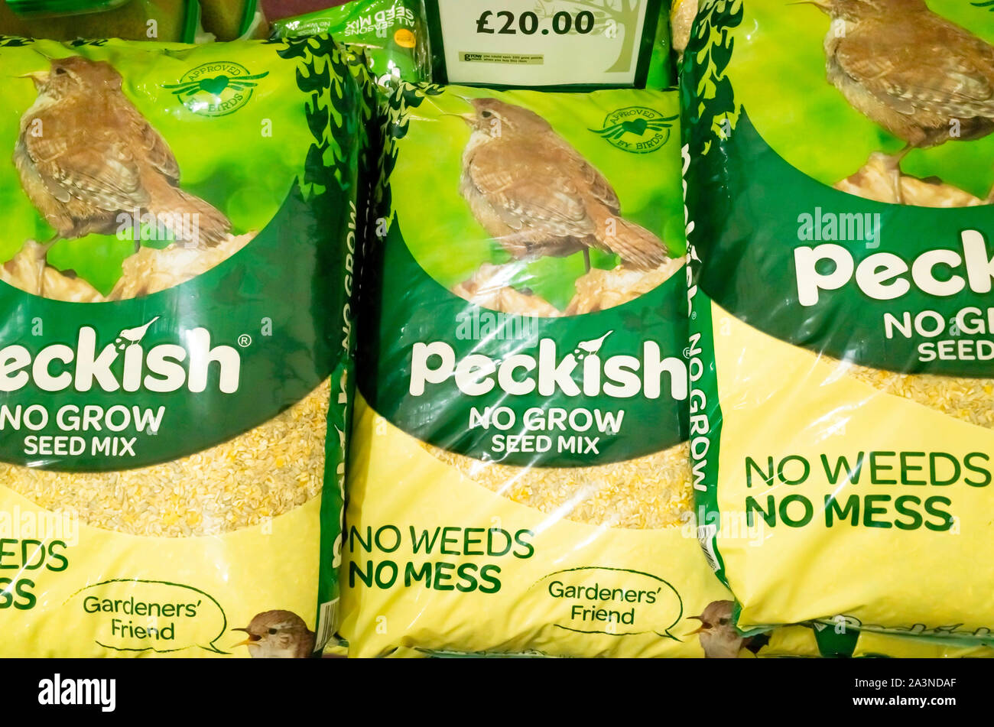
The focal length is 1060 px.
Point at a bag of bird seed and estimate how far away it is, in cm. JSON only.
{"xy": [527, 387], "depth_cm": 103.6}
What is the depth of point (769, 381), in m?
0.96
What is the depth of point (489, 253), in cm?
106.8
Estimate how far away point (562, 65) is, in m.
1.20
